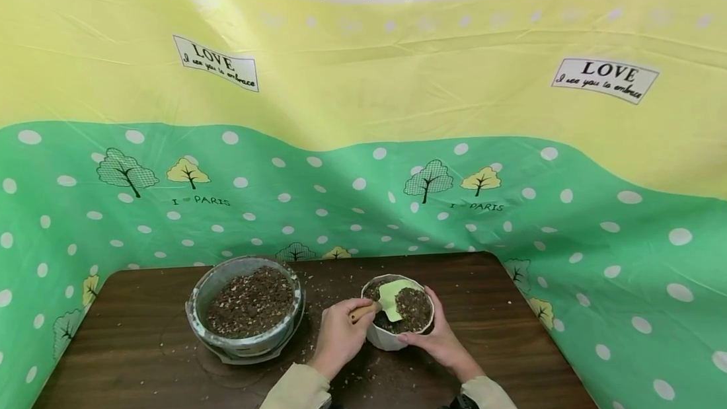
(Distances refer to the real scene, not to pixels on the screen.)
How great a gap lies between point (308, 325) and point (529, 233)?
1.749 ft

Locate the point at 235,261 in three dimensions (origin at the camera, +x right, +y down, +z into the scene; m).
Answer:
(-0.256, 0.128, 0.596)

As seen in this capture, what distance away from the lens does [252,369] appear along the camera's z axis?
0.571m

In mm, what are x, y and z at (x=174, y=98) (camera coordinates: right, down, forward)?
(-287, -179, 438)

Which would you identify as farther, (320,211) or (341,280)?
(341,280)

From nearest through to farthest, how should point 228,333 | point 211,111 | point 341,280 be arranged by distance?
point 211,111 < point 228,333 < point 341,280

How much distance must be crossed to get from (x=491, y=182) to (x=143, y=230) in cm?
75.7

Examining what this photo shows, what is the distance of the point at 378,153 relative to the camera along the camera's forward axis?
0.577 meters

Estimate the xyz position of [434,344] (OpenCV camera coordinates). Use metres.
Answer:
(0.115, 0.258, 0.532)

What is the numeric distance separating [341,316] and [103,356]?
49.5 centimetres

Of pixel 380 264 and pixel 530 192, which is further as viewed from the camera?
pixel 380 264

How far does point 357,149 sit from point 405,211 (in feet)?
0.635

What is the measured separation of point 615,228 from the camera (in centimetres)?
56.3

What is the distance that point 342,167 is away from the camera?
575mm

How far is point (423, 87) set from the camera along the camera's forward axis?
50.2cm

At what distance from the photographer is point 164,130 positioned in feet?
1.552

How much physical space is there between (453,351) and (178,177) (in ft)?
1.931

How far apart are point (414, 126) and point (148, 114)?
1.443ft

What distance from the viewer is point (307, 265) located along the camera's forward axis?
2.629 feet

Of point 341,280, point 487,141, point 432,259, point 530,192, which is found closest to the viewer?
point 487,141

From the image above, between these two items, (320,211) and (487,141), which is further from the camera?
(320,211)

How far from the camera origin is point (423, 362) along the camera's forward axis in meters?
0.626

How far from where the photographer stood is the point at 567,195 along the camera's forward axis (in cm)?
57.5
